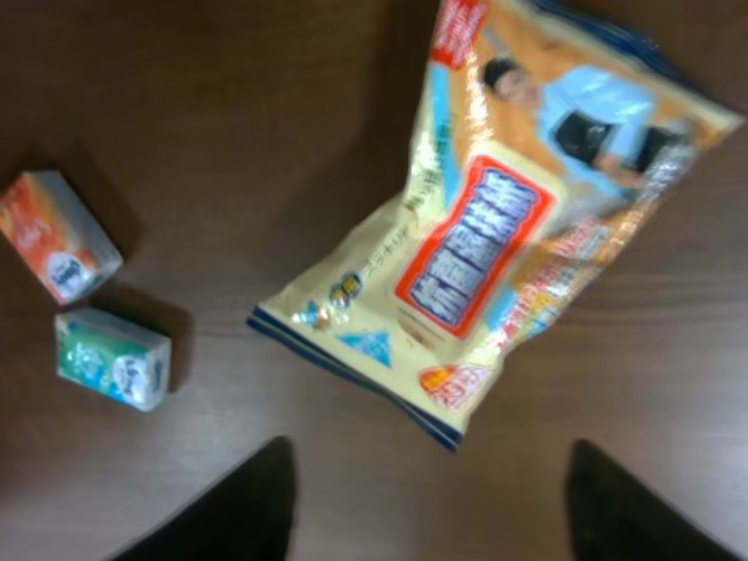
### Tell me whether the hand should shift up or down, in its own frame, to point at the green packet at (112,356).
down

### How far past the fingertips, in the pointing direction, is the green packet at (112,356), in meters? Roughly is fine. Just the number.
0.21

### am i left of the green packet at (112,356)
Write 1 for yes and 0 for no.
0

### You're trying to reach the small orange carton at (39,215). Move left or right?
left

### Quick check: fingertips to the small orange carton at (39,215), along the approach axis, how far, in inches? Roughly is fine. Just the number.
9

